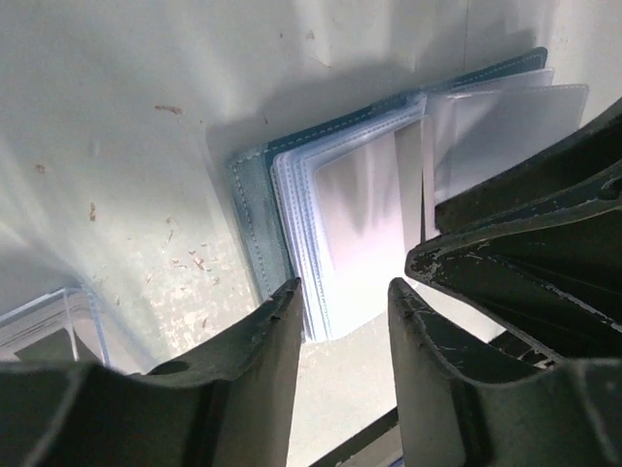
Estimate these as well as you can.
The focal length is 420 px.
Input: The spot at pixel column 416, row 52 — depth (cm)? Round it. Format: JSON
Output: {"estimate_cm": 16}
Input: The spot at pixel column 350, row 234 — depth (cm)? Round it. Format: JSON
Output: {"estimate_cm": 17}
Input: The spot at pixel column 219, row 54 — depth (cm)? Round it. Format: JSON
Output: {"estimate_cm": 12}
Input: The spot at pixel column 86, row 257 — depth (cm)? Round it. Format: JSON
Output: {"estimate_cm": 13}
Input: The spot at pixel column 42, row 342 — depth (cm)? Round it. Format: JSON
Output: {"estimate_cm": 14}
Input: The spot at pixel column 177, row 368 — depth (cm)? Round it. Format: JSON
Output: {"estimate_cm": 7}
